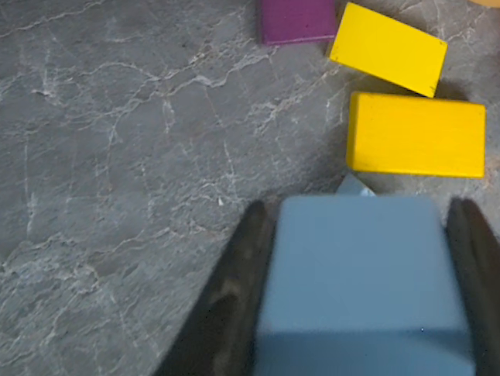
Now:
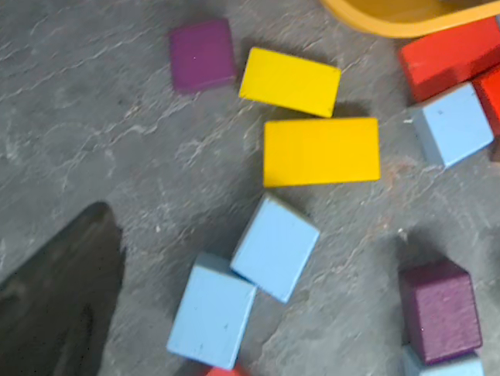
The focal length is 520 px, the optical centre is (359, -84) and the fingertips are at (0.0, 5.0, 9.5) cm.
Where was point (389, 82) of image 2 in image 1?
[493, 64]
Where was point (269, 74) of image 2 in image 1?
[367, 37]
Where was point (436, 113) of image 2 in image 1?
out of view
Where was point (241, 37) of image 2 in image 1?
out of view
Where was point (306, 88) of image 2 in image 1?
[408, 59]
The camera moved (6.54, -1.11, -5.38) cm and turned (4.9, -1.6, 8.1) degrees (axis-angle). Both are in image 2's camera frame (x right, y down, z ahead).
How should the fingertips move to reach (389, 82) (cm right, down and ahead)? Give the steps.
Match in image 1: (493, 64)
Lens distortion: small
Corrected for the turn = (493, 64) rotated by (-4.9, 1.6, -8.1) degrees = (536, 92)
Parallax in x = 536 - 389 = 147 px
Pixels from centre = 536 - 359 = 177 px
Depth = (focal length · move right - pixels from centre · move ahead) / parallax = (520 · 6.54 - 177 · (-5.38)) / 147 = (3400.8 - (-952.26)) / 147 = 4353.06 / 147 = 29.6 cm
Right of the camera ≈ 1.7 cm
Down from the camera ≈ 8.8 cm
From the fingertips = (right, down, depth) - fingertips = (1.7, 8.8, 29.6) - (0.0, 5.0, 9.5) = (1.7, 3.8, 20.1) cm
Would closing now pinch that exact spot? no
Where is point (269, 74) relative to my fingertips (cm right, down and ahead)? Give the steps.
Match in image 1: (367, 37)
Lens distortion: small
Corrected for the turn = (367, 37) rotated by (-4.9, 1.6, -8.1) degrees = (402, 82)
Parallax in x = 402 - 269 = 133 px
Pixels from centre = 402 - 359 = 43 px
Depth = (focal length · move right - pixels from centre · move ahead) / parallax = (520 · 6.54 - 43 · (-5.38)) / 133 = (3400.8 - (-231.34)) / 133 = 3632.14 / 133 = 27.3 cm
Right of the camera ≈ -4.7 cm
Down from the camera ≈ 7.7 cm
From the fingertips = (right, down, depth) - fingertips = (-4.7, 7.7, 27.3) - (0.0, 5.0, 9.5) = (-4.7, 2.7, 17.8) cm
Would closing now pinch that exact spot? no
